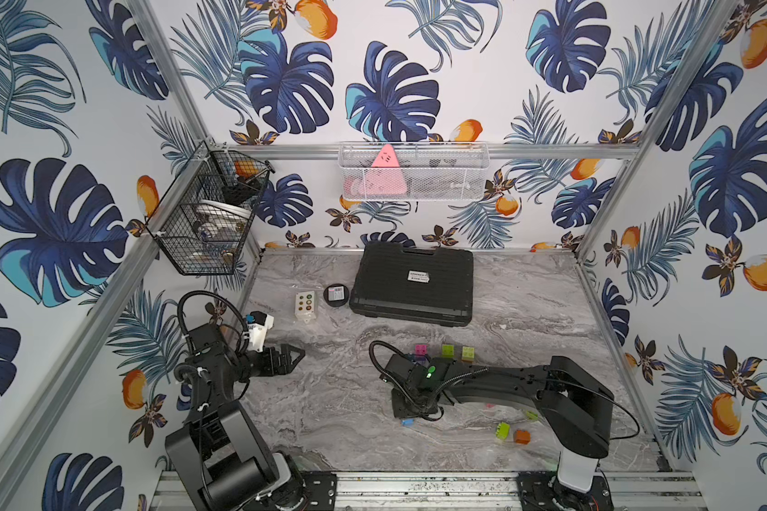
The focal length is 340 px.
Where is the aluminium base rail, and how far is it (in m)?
(433, 496), 0.764 m
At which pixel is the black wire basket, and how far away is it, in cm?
(203, 228), 84.7 cm
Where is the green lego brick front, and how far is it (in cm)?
(502, 430), 82.6 cm
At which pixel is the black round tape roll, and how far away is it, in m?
(336, 295), 1.090 m
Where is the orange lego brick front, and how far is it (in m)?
(521, 436), 0.837 m
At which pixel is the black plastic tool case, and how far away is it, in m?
(387, 275), 1.069 m
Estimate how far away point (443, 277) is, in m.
1.069
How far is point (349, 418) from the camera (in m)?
0.872
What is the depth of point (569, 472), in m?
0.605
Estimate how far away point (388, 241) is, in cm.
125.4
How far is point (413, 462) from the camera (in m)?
0.805
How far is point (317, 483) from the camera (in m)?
0.770
